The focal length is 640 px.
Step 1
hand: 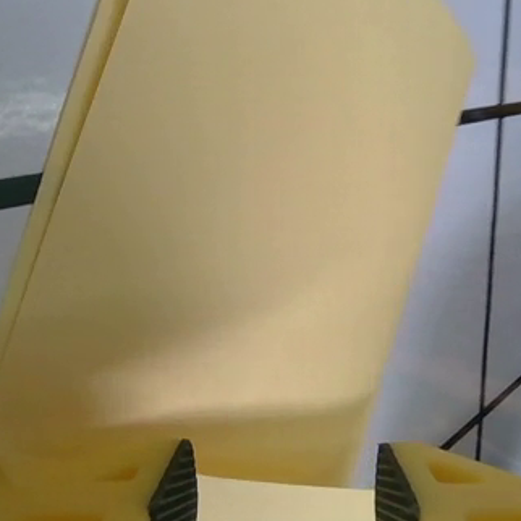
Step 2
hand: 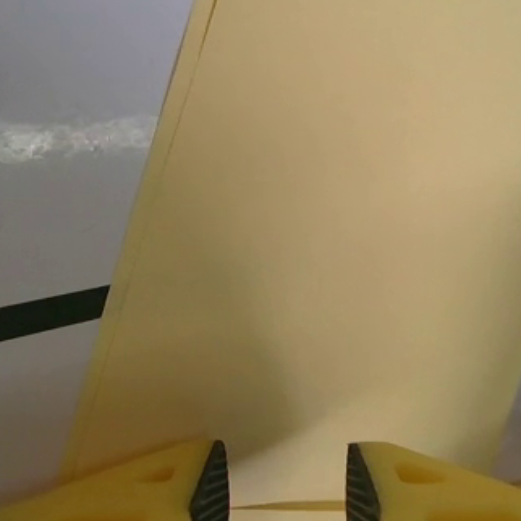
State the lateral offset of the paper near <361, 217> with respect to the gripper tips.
Right by 1.2 centimeters
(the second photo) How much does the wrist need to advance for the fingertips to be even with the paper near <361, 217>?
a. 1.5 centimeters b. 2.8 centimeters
b
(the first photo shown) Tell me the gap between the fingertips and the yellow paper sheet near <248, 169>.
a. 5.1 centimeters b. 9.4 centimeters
a
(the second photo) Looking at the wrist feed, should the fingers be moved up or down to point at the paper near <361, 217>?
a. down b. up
b
